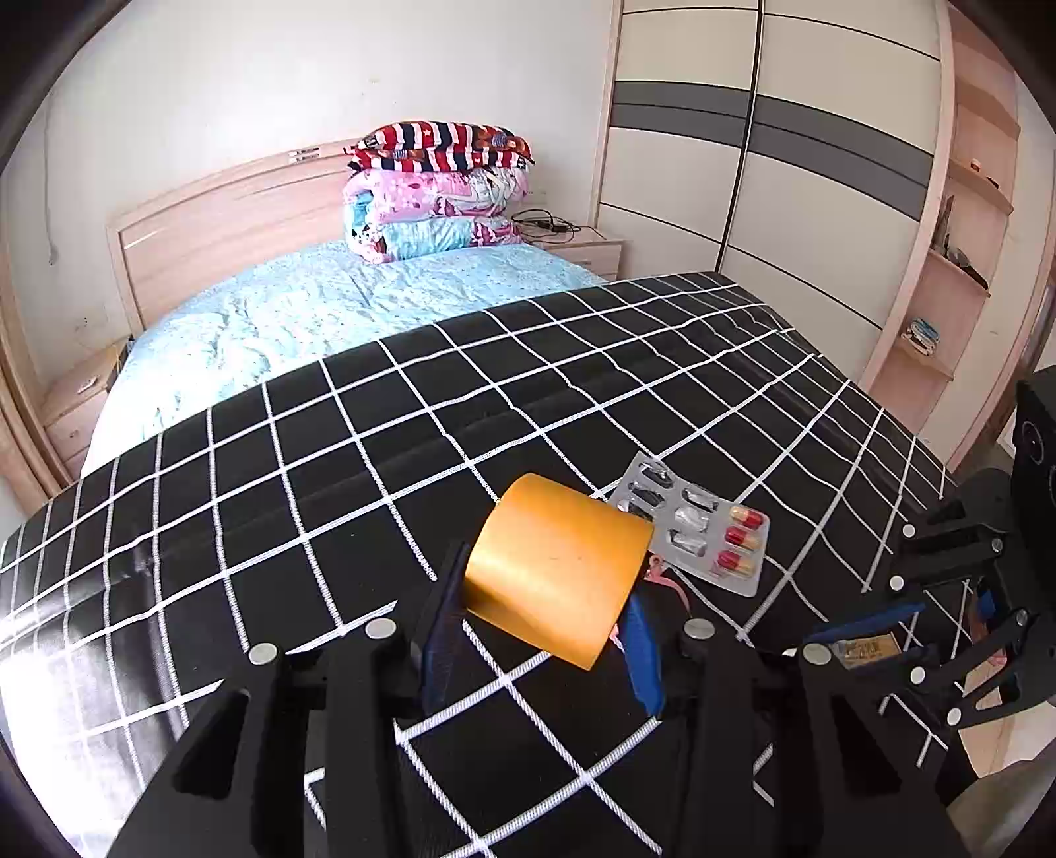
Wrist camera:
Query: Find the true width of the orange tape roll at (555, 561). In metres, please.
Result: 0.040
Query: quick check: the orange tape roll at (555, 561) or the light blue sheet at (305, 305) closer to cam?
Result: orange tape roll
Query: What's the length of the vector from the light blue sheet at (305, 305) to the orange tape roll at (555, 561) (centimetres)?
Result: 117.1
